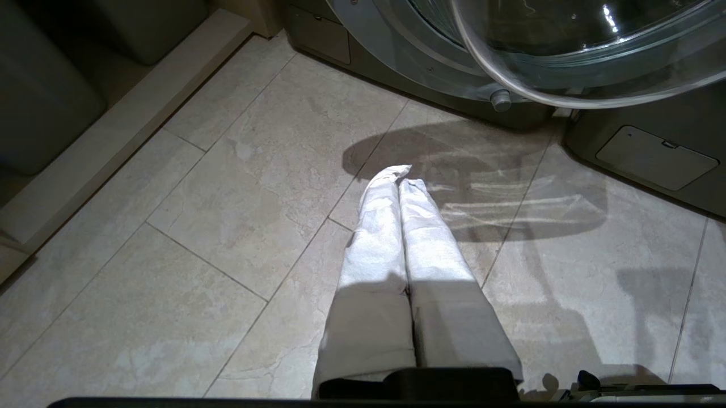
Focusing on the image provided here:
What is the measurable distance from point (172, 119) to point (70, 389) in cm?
58.8

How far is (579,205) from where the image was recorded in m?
0.76

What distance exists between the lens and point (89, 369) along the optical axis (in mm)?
667

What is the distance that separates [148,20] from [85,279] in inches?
22.93

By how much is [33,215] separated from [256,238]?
1.518 feet

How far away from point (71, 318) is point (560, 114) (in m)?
1.11

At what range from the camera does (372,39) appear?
40.6 centimetres

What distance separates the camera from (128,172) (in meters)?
0.83

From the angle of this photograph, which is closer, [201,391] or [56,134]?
[201,391]

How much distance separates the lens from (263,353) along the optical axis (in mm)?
658

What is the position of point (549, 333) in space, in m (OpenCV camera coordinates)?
(0.328, 0.224, 0.652)

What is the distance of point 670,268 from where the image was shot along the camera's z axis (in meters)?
0.69

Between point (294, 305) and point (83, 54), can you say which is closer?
point (294, 305)

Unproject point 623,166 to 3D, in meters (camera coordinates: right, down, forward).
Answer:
(0.517, -0.081, 0.737)

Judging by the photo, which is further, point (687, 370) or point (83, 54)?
point (83, 54)

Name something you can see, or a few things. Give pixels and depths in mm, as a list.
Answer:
- tile floor (198, 226): 768 mm

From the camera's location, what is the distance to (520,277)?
69.8 centimetres

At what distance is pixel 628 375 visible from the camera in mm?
619
